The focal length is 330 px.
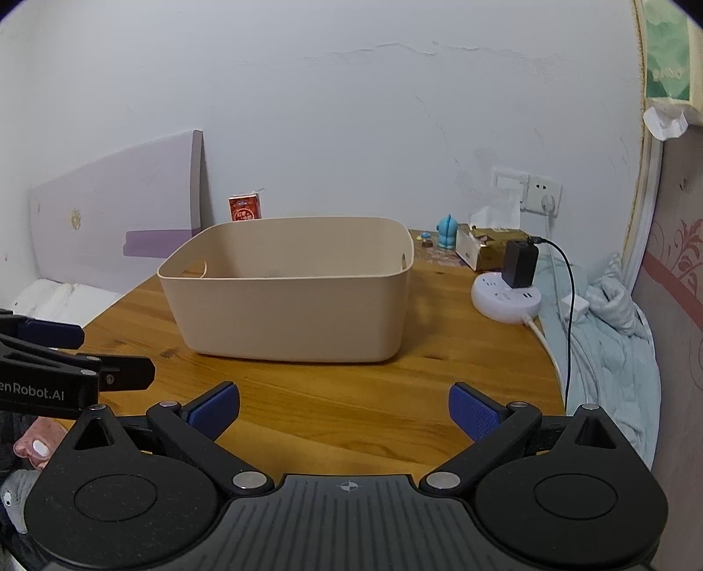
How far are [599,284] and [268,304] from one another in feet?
2.349

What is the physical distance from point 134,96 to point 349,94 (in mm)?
776

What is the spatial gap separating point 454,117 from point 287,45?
45.1 cm

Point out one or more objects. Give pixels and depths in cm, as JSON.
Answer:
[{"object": "white power strip", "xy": [505, 299], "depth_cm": 43.8}, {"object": "black charger", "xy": [521, 262], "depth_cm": 43.9}]

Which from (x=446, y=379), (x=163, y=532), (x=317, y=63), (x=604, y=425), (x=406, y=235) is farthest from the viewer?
(x=317, y=63)

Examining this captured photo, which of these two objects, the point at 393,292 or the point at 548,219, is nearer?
the point at 393,292

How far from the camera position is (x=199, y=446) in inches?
2.64

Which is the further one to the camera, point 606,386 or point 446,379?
point 606,386

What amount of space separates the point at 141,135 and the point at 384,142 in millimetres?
827

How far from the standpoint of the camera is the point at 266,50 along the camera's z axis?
626mm

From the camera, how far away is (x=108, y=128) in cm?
84.5

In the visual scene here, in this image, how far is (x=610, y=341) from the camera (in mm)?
486

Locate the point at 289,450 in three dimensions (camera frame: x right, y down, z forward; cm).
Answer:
(-5.6, 12.9, 27.5)

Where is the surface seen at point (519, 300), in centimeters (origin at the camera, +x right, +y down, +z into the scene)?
(24.6, -1.3, 43.4)

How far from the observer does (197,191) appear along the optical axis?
2.749 ft

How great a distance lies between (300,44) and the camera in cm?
60.4

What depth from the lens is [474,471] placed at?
0.061m

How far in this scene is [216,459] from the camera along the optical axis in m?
0.063
